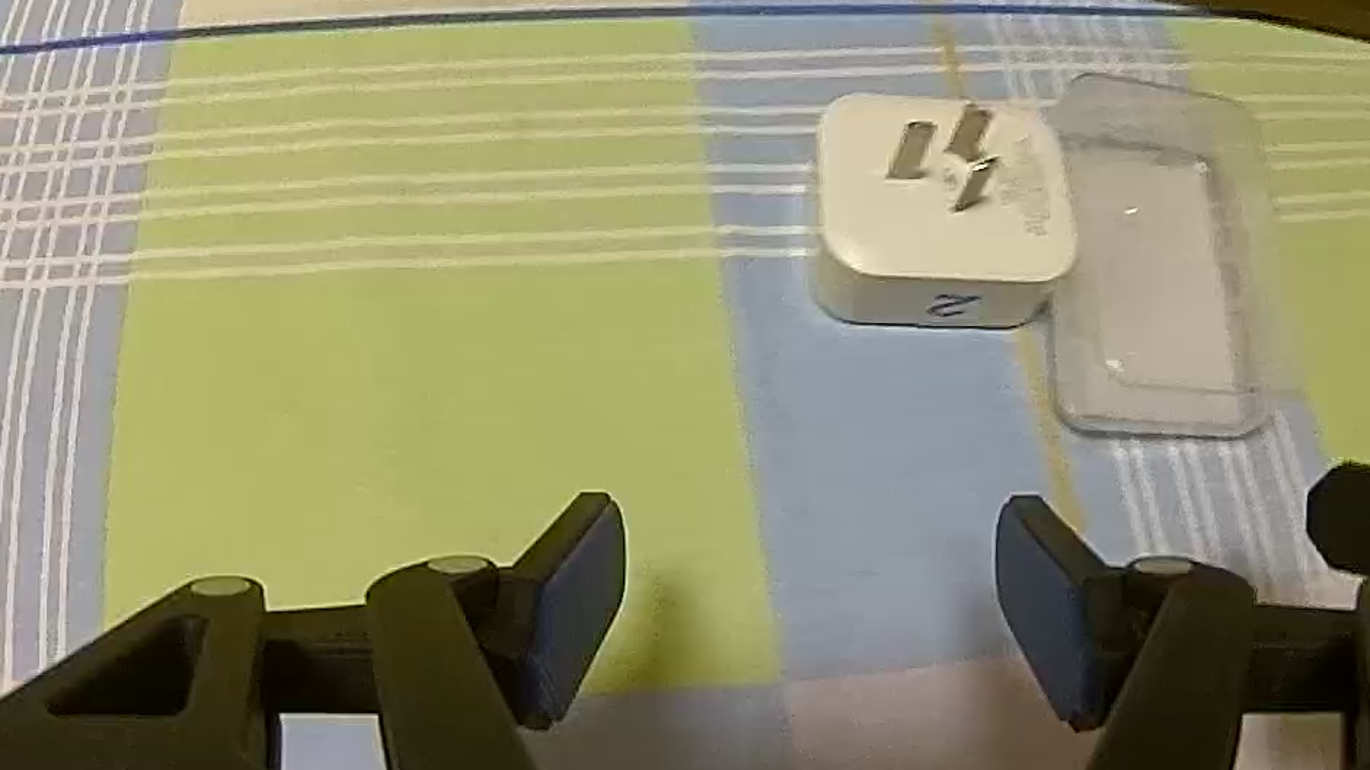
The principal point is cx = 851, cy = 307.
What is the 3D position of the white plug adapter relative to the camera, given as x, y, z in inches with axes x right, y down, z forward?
(1.1, -0.5, 9.5)
